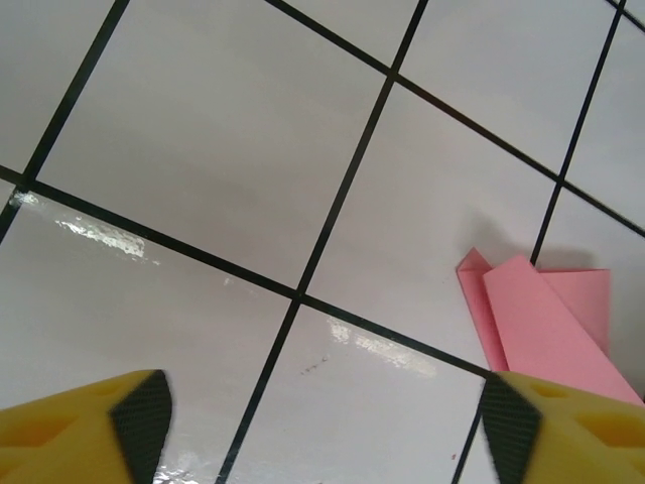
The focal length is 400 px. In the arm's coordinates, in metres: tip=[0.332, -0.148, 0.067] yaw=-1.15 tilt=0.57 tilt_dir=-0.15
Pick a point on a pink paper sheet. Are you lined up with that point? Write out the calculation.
Pink paper sheet: pixel (540, 322)
Spot straight below the gripper: (272, 336)
Gap right in the picture ≈ 0.113 m
Gap up in the picture ≈ 0.002 m
Picture right, in the arm's axes = (cos(yaw), sin(yaw)) = (cos(-1.15), sin(-1.15)) = (0.408, -0.913)
Picture up, in the arm's axes = (-sin(yaw), cos(yaw)) = (0.913, 0.408)
Move = gap right · picture right + gap up · picture up = 0.113 · (0.408, -0.913) + 0.002 · (0.913, 0.408) = (0.048, -0.102) m
Target = tip + move = (0.332, -0.148) + (0.048, -0.102) = (0.380, -0.250) m
Distance to move = √(0.048² + (-0.102)²) = 0.113 m
Lined up (within 0.02 m)? 0.113 ≥ 0.02, so no
